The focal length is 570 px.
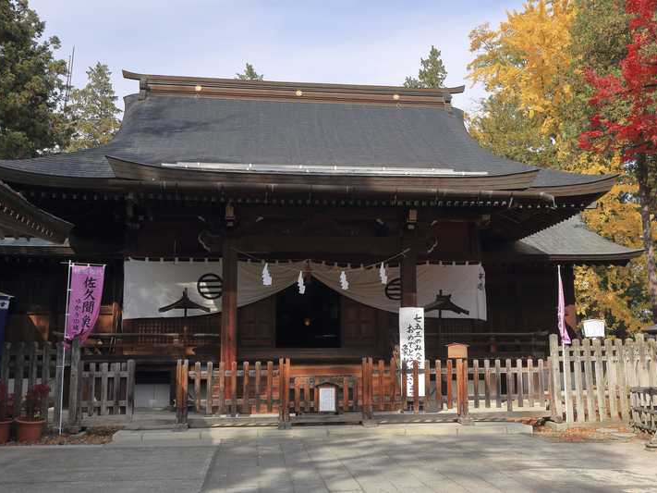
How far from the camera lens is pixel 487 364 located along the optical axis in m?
9.57

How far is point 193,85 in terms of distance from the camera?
17120 millimetres

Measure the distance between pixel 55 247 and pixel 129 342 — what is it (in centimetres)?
271

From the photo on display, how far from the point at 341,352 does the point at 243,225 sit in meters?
3.87

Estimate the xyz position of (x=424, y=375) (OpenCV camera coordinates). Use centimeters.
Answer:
(162, 218, 964)

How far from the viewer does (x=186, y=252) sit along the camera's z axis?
12.5m

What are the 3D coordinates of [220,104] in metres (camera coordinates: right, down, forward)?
(-3.13, -4.10, 16.77)

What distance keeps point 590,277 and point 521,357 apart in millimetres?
8428

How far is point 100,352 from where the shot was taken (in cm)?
1185

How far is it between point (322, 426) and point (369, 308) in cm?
437

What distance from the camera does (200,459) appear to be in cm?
733

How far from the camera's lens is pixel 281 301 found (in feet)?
45.9

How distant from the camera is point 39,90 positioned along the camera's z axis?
76.8 ft

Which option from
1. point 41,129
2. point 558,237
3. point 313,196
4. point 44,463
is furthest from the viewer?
point 41,129

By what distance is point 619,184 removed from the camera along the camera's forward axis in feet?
68.2

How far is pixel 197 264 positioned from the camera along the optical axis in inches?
487

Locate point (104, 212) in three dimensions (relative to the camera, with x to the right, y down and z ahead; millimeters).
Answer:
(-4730, -724, 12311)

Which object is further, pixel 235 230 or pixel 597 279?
pixel 597 279

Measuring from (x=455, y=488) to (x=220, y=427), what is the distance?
4.47 metres

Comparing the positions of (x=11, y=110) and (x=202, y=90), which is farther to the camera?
(x=11, y=110)

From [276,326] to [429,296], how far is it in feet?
11.8

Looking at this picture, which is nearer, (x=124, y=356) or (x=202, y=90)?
(x=124, y=356)

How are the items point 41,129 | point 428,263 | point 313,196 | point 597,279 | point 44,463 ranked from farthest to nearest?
point 41,129 → point 597,279 → point 428,263 → point 313,196 → point 44,463
